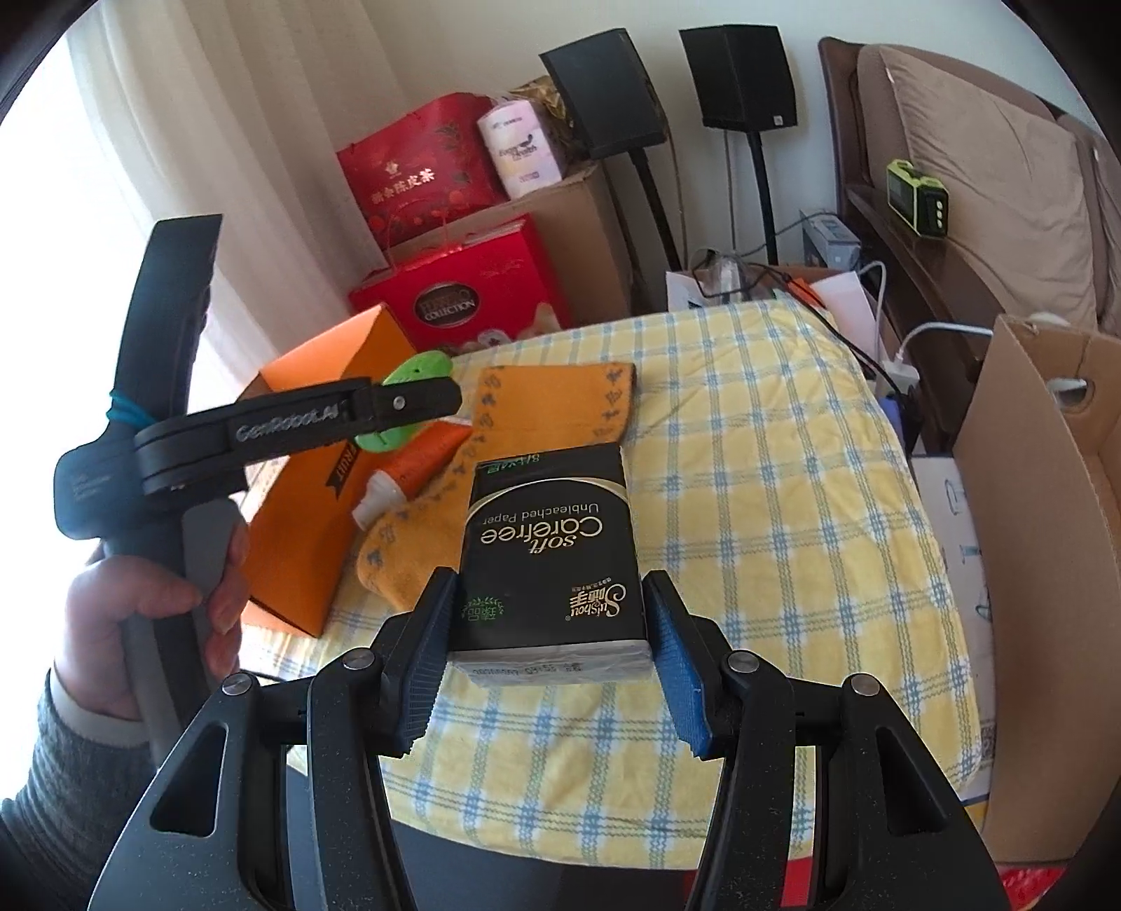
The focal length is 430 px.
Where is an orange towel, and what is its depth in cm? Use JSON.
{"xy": [527, 409], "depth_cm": 32.1}
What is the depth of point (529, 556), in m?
0.115
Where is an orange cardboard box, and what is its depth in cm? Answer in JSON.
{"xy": [301, 526], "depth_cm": 25.8}
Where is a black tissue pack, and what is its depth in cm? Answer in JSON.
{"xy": [551, 596], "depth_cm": 10.6}
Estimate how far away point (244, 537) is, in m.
0.136
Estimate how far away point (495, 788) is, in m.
0.162
